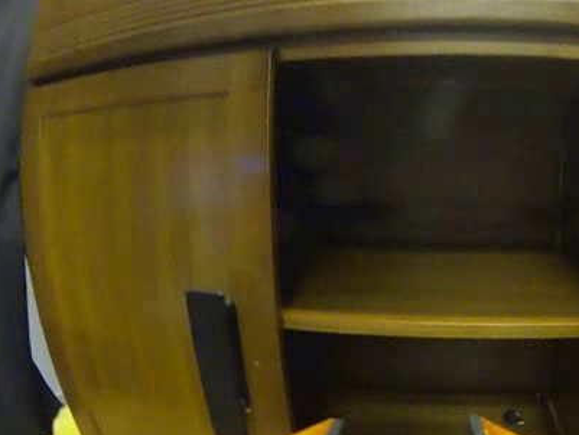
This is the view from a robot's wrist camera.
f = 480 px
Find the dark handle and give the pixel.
<217, 364>
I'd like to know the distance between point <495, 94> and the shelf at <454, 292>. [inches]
~13.6 inches.
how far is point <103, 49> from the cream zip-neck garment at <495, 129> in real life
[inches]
This photo doesn't show any cream zip-neck garment.
